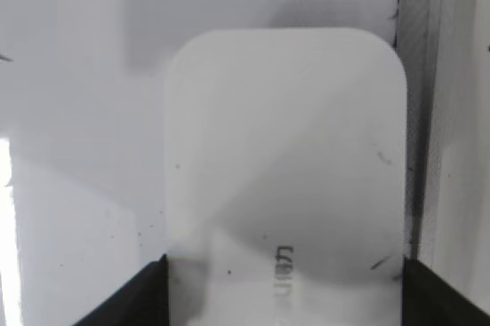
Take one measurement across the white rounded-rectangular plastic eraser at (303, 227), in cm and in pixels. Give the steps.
Physical size: about 5.9 cm
Opposite edges: (167, 227), (403, 227)
Size in pixels = 403 - 167 = 236 px
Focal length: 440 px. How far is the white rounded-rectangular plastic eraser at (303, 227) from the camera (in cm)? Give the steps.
Depth = focal length * physical size / size in pixels = 440 * 5.9 / 236 = 11.0 cm
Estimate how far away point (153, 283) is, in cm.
10.3
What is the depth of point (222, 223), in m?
0.108
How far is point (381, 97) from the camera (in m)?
0.105
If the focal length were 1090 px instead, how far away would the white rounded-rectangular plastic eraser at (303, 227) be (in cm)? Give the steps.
Depth = focal length * physical size / size in pixels = 1090 * 5.9 / 236 = 27.2 cm
